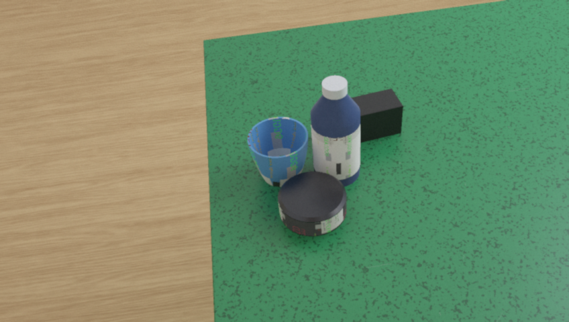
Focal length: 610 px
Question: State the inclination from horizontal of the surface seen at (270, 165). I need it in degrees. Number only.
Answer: 83

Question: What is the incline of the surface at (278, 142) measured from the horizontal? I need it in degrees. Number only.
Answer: 77

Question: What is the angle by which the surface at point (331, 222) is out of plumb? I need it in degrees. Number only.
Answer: 0

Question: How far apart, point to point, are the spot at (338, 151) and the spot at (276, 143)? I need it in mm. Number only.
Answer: 110

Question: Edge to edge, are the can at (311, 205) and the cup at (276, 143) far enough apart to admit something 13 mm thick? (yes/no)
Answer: No.

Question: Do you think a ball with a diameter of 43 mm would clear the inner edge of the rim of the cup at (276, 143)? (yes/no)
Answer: Yes.

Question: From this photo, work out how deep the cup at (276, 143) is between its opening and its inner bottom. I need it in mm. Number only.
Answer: 59

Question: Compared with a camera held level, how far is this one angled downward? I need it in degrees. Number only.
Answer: 44

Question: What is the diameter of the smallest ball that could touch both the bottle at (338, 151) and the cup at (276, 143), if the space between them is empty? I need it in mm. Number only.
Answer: 5

